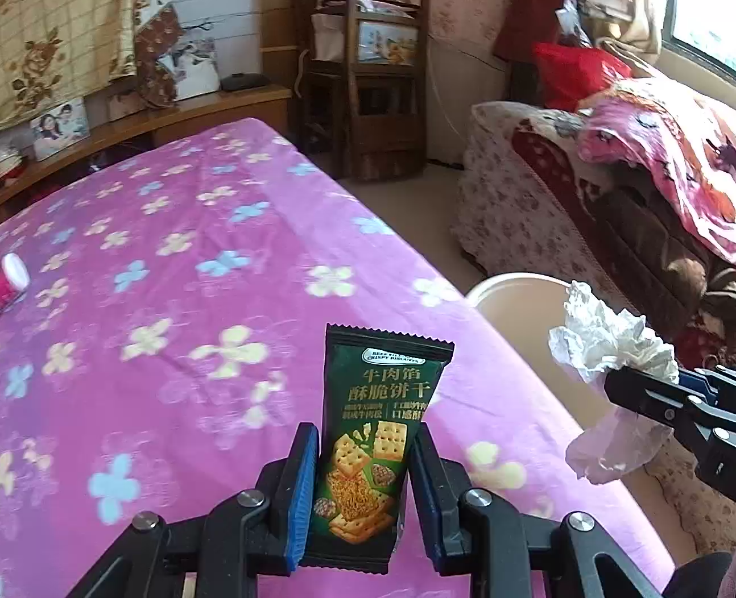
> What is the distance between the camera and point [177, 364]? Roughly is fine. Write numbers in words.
twenty centimetres
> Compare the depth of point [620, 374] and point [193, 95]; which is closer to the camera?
point [620, 374]
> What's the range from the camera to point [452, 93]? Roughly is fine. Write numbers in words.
one hundred thirty-five centimetres
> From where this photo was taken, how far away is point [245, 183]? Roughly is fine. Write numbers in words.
forty centimetres
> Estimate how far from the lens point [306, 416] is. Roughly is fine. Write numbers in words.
eighteen centimetres
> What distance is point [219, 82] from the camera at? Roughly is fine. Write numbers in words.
one hundred twenty-three centimetres
